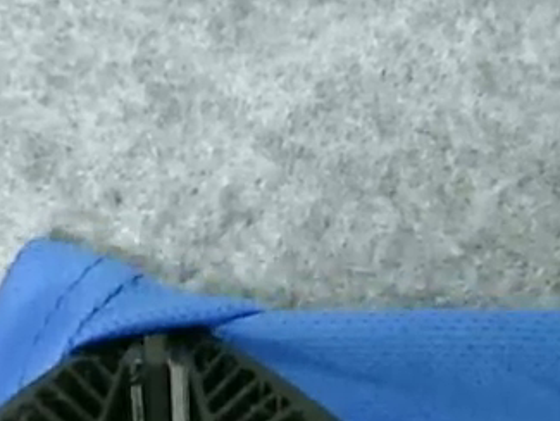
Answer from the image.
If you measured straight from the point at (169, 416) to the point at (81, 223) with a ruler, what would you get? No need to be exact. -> That's roughly 0.03m.
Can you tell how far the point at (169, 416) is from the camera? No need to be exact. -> 0.11m.
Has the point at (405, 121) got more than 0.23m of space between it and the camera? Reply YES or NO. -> NO
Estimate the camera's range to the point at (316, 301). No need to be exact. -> Approximately 0.12m.
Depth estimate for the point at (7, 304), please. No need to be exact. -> Depth: 0.12m.
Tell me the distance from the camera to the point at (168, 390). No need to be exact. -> Roughly 0.11m.
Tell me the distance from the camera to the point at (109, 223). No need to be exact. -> It's 0.12m away.
